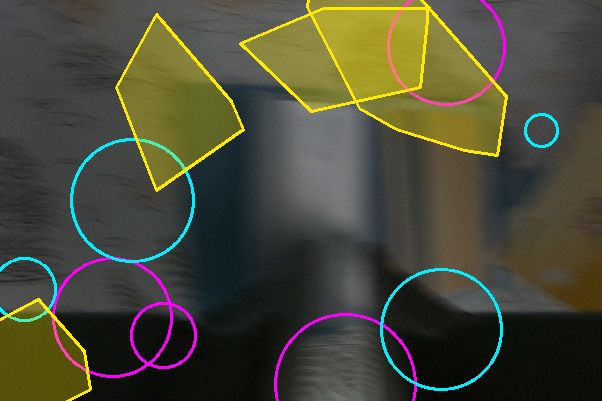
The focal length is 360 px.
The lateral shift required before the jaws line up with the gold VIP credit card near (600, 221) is 11.2 centimeters right.
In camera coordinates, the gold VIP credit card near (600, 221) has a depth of 15.4 centimeters.
